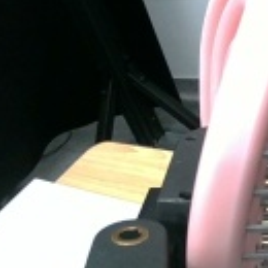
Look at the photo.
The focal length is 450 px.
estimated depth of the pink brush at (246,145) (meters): 0.06
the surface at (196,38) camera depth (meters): 1.60
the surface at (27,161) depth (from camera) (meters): 1.65
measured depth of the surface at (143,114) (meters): 1.65
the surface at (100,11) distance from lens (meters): 1.45
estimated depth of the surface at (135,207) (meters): 0.45
